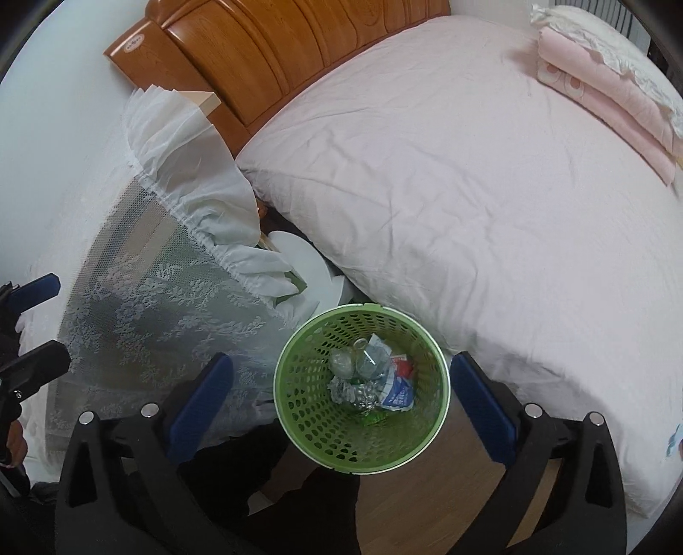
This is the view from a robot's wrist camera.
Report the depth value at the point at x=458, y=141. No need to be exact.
About 47 cm
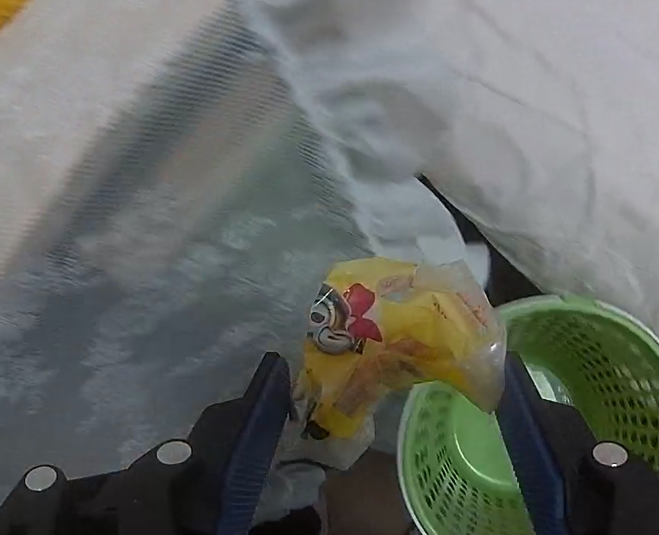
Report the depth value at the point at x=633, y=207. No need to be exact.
About 39 cm
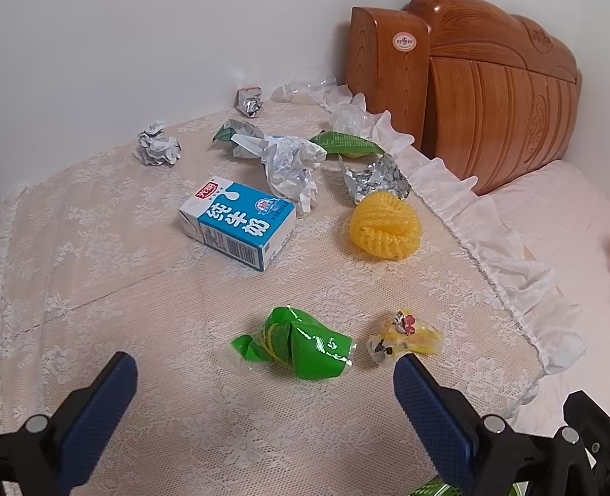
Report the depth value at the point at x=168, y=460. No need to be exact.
About 19 cm
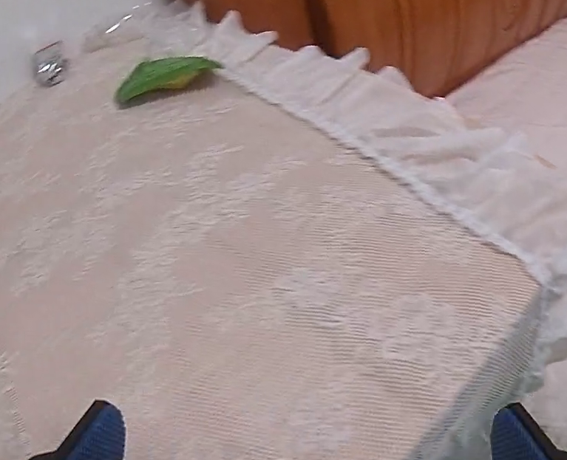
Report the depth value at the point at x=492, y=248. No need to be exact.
About 26 cm
